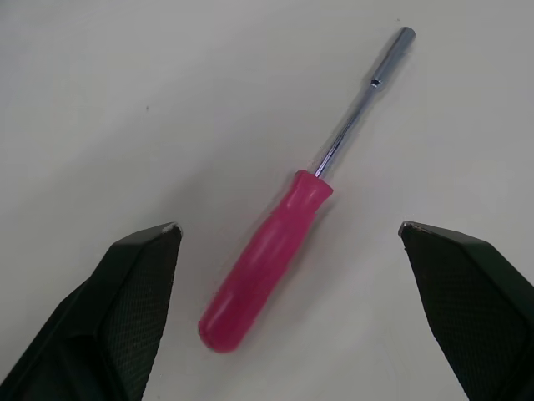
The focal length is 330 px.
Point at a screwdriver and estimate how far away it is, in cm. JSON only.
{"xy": [238, 302], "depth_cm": 13.2}
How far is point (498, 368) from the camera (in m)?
0.062
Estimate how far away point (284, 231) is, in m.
0.137
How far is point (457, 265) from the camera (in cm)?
7.4
